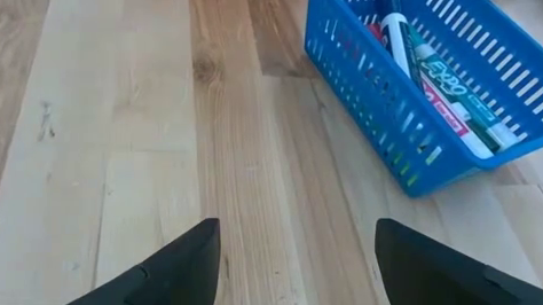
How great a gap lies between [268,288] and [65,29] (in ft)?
0.63

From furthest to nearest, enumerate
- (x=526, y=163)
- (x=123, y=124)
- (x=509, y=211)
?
(x=526, y=163), (x=509, y=211), (x=123, y=124)

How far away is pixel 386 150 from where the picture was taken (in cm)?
20.8

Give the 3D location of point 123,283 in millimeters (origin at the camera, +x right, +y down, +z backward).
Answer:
(-27, 24, -66)

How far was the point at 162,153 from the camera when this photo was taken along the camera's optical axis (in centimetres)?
18.9

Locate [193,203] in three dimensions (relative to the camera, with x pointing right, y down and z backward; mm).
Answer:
(-37, 24, -176)

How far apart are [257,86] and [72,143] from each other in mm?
109

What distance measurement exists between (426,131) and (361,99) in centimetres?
5.1

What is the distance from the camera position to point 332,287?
0.550 feet

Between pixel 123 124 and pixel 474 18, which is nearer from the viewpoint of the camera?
pixel 123 124

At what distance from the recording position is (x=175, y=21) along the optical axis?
0.824 feet

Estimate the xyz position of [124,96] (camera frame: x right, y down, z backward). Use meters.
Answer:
(-0.081, -0.030, -0.205)

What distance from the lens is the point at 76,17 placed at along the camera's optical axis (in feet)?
0.76

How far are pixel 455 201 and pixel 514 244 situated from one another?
0.04 meters

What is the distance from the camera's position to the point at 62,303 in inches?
5.48

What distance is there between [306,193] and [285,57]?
0.10 meters

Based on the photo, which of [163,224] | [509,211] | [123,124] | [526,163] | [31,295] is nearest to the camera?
[31,295]

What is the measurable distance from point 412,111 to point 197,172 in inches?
4.26

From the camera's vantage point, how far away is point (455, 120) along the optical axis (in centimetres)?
21.6

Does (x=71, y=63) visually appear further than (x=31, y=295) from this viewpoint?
Yes

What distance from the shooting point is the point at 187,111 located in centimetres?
20.8

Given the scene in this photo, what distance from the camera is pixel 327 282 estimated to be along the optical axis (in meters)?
0.17
